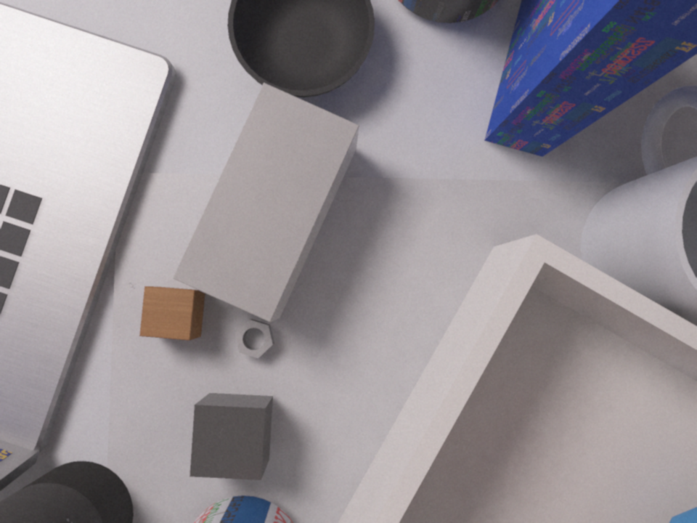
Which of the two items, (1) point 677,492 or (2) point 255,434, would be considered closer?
(2) point 255,434

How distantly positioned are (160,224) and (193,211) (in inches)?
0.82

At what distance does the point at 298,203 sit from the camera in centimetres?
29.9

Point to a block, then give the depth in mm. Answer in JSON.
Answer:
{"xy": [268, 203], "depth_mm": 298}

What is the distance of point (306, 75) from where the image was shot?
348 millimetres

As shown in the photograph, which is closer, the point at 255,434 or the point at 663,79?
the point at 255,434

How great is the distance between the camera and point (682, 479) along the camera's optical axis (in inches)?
13.39

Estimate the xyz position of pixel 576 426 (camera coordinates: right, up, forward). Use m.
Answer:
(0.131, -0.094, 0.341)

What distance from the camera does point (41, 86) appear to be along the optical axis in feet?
1.107

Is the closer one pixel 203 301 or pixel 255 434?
pixel 255 434

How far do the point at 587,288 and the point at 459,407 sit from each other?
81mm

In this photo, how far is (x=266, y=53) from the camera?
34.8 centimetres

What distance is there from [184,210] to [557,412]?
24.5 centimetres

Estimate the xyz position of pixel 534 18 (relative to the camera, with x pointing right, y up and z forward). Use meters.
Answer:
(0.095, 0.125, 0.304)

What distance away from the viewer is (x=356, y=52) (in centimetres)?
34.0

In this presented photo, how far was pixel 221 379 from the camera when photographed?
13.44 inches

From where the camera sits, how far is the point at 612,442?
34.0 centimetres

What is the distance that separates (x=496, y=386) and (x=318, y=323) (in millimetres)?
108

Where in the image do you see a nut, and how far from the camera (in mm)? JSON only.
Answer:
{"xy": [242, 341], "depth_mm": 333}
